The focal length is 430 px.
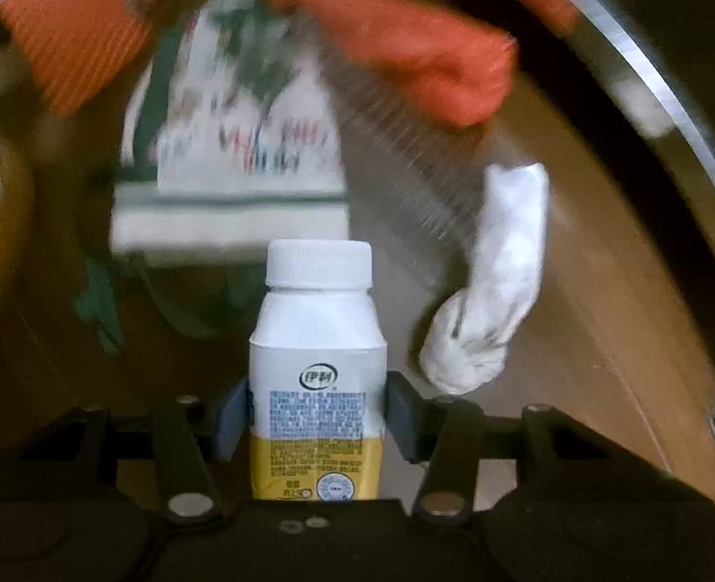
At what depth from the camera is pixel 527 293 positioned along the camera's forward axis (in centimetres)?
23.9

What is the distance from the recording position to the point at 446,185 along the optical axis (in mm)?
253

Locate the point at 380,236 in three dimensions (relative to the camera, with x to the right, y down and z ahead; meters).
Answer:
(0.013, -0.031, 0.244)

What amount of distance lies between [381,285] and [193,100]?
0.151 meters

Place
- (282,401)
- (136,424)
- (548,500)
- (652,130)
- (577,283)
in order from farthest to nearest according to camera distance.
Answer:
1. (577,283)
2. (652,130)
3. (282,401)
4. (136,424)
5. (548,500)

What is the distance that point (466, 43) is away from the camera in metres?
0.189

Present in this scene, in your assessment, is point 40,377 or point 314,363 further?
point 40,377

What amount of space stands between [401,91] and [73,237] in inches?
9.02

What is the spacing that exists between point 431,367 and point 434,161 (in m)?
0.123

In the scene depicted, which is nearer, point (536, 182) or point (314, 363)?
point (314, 363)

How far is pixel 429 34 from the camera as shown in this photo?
0.187 m

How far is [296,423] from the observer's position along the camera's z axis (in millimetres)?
121

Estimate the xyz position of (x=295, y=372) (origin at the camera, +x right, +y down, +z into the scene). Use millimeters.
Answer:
(-18, 24, 121)

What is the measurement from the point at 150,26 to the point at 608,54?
0.924 ft

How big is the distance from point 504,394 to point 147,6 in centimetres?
35.2

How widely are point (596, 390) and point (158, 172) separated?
31.3 cm

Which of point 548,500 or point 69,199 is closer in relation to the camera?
point 548,500

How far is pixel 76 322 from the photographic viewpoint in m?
0.220

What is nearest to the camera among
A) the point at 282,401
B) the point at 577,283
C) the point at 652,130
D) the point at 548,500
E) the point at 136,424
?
the point at 548,500

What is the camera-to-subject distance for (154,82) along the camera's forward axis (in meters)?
0.199

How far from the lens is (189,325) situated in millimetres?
227

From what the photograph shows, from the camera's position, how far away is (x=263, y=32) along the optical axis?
211 mm

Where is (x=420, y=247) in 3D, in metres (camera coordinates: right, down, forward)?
(0.037, -0.025, 0.248)
